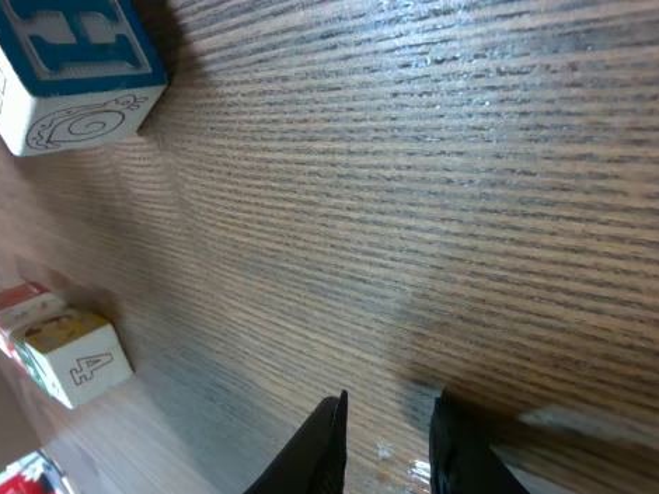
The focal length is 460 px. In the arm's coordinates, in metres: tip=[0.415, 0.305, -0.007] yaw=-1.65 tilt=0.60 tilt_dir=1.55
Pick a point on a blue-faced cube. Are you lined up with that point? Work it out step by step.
Blue-faced cube: pixel (56, 58)
Spot straight below the gripper: (410, 396)
Error right in the image ≈ -0.074 m
Error up in the image ≈ 0.067 m
Image right, in the arm's axes = (cos(yaw), sin(yaw)) = (cos(-1.65), sin(-1.65)) = (-0.079, -0.997)
Image up, in the arm's axes = (-sin(yaw), cos(yaw)) = (0.997, -0.079)
Move = error right × image right + error up × image up = -0.074 × (-0.079, -0.997) + 0.067 × (0.997, -0.079) = (0.073, 0.068) m
Target = tip + move = (0.415, 0.305) + (0.073, 0.068) = (0.488, 0.373) m
Length of the move = √(0.073² + 0.068²) = 0.100 m
Lined up (within 0.02 m)? 0.100 ≥ 0.02, so no
